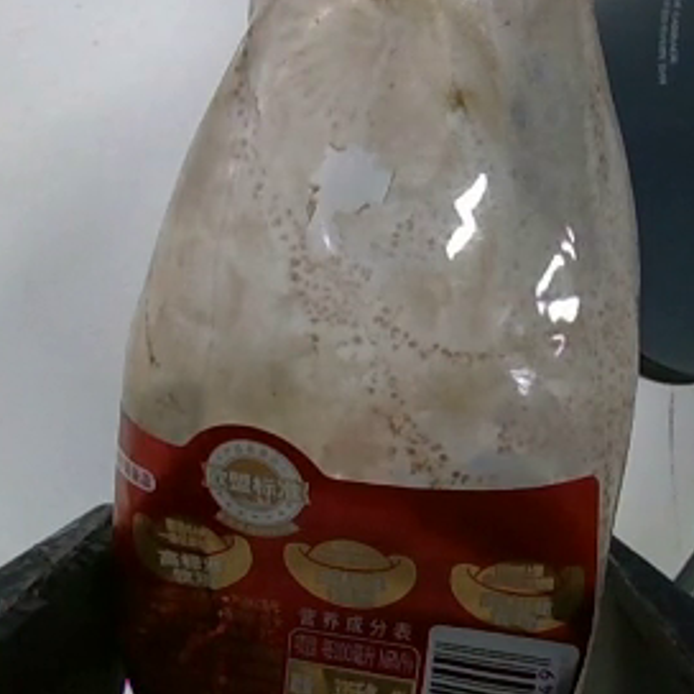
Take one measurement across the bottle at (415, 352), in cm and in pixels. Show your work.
Physical size ≈ 5.8 cm
Edge pixels: (132, 335), (636, 367)
Size in pixels = √((636 - 132)² + (367 - 335)²) = 505 px
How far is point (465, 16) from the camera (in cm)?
9.8
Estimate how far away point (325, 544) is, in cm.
11.0
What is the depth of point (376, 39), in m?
0.098
